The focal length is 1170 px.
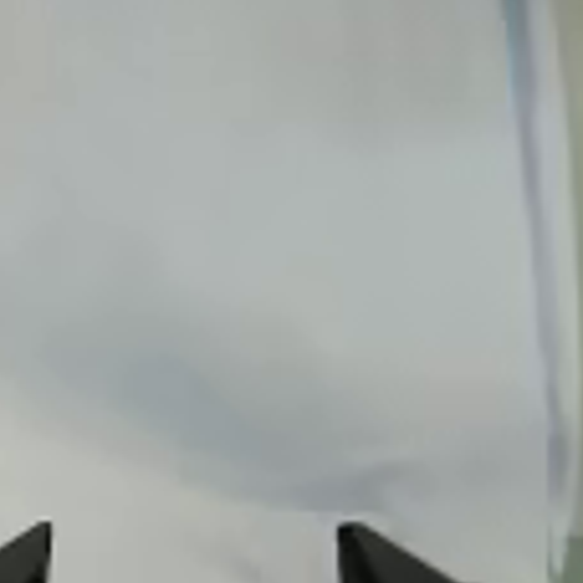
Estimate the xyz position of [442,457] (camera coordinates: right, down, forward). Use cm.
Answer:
(3.0, 3.4, 23.8)

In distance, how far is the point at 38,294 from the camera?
10.71 inches

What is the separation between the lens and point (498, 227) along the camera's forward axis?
0.204m

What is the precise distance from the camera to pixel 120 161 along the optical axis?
23.8cm

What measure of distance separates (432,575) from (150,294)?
106 mm

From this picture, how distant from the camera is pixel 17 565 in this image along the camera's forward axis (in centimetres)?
16.9

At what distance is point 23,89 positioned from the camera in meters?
0.241

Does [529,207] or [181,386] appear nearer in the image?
[529,207]

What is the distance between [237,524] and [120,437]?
3.6 centimetres

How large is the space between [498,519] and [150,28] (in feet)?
0.389

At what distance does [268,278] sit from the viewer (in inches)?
9.27

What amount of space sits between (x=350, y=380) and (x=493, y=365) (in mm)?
32

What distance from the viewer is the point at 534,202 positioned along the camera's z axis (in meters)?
0.199

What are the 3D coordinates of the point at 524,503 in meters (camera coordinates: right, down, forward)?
(0.045, 0.042, 0.234)

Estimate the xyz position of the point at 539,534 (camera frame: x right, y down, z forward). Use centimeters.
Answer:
(4.9, 4.8, 23.6)

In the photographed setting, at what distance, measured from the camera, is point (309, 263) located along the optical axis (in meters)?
0.229

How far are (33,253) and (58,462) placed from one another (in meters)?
0.066

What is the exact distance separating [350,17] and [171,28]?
3.7 cm

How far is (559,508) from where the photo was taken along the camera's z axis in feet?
0.756
